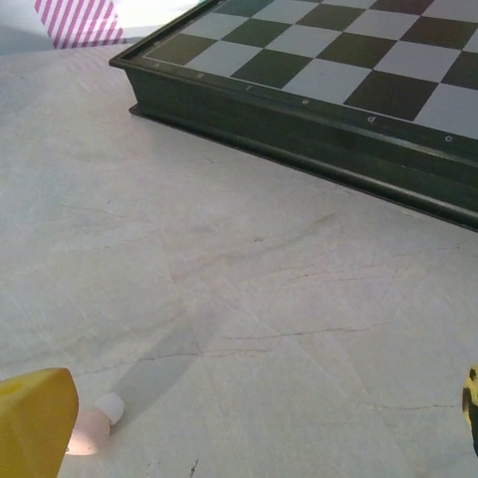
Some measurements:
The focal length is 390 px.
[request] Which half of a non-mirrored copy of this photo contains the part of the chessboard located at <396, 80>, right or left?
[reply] Right
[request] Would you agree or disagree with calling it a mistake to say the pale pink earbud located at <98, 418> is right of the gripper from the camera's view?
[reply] Agree
